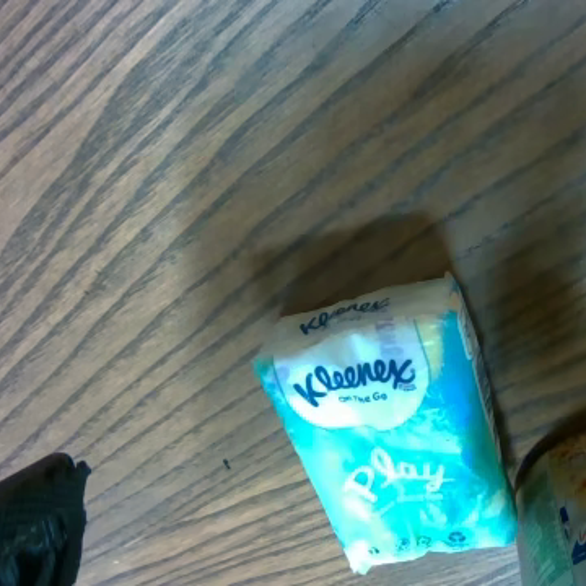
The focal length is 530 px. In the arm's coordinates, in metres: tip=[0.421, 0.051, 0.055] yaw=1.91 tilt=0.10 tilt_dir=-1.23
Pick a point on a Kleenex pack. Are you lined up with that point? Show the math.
Kleenex pack: at (381, 425)
Where the gripper would land: (374, 379)
Offset right in the picture ≈ 0.002 m
Offset up in the picture ≈ -0.013 m
Picture right, in the arm's axes = (cos(yaw), sin(yaw)) = (cos(1.91), sin(1.91)) = (-0.333, 0.943)
Picture up, in the arm's axes = (-sin(yaw), cos(yaw)) = (-0.943, -0.333)
Move = offset right × picture right + offset up × picture up = 0.002 × (-0.333, 0.943) + (-0.013) × (-0.943, -0.333) = (0.012, 0.006) m
Goal = tip + move = (0.421, 0.051) + (0.012, 0.006) = (0.433, 0.057) m
Length of the move = √(0.012² + 0.006²) = 0.013 m
Lined up (within 0.02 m)? 0.013 < 0.02, so yes
